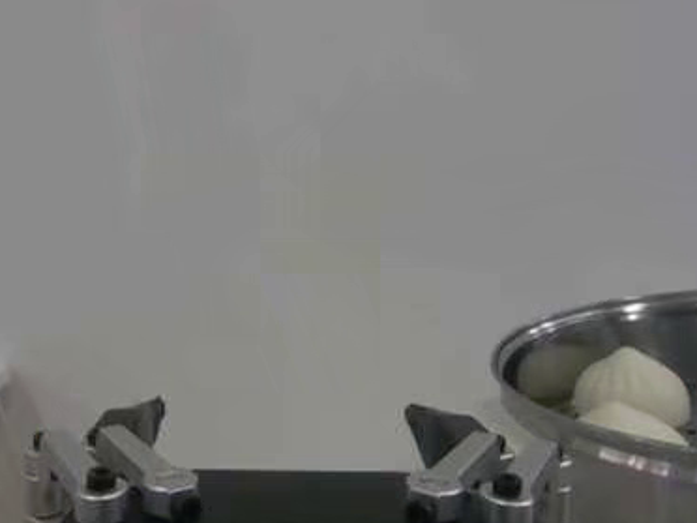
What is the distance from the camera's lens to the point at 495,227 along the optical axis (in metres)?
0.69

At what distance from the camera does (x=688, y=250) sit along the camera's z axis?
0.70 meters

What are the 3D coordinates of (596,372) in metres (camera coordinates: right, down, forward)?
(0.184, 0.083, 0.493)

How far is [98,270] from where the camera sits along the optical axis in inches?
26.16

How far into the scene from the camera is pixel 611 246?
0.70 metres

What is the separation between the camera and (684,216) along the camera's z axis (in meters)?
0.70

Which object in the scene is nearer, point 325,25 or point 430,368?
point 325,25

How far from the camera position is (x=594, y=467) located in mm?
329

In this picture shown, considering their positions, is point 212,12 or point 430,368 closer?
point 212,12

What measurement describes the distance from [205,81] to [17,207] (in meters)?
0.25

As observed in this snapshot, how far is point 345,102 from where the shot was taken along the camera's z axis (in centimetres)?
65.7

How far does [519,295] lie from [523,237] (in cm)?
6.4

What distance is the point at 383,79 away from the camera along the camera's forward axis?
2.154 feet

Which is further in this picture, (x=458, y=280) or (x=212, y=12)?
(x=458, y=280)

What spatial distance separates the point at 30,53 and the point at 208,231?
272 mm

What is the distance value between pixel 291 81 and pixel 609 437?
0.47 m

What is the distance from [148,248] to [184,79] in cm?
18.7

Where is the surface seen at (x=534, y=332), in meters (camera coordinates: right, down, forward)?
(0.142, 0.055, 0.503)

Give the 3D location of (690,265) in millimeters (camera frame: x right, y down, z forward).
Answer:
(359, 4, 707)

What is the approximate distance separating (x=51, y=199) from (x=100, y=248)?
76mm

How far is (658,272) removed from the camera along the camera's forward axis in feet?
2.32
